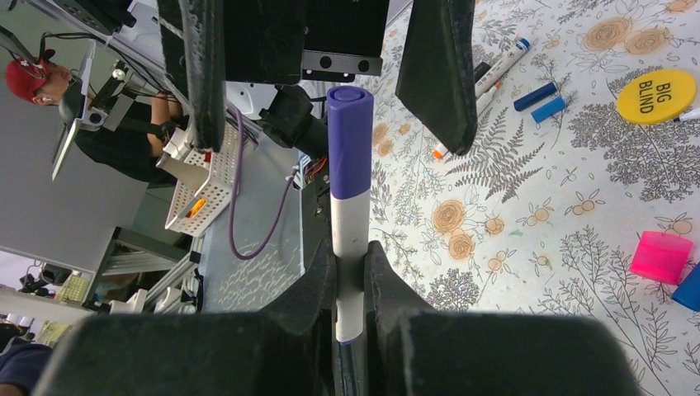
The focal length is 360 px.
Input: Estimate depth: the spot at pixel (74, 280). In m, please.
Output: 1.98 m
Input: Estimate depth: the spot at pixel (626, 33). In m, please.
Output: 0.34 m
Input: Estimate depth: the spot at pixel (78, 251). In m, please.
Output: 1.97 m
Input: Estimate depth: the spot at pixel (464, 265). In m, please.
Output: 0.35 m
Input: Estimate depth: the spot at pixel (37, 116). In m, please.
Output: 2.05 m
Input: Estimate depth: the spot at pixel (384, 289). In m, please.
Output: 0.09 m
Input: is the spot at pixel (111, 157) closer than 0.92 m to the camera
Output: no
Input: I want to know how far the spot at pixel (74, 280) is from the spot at pixel (384, 289). In m, please.
Output: 2.50 m
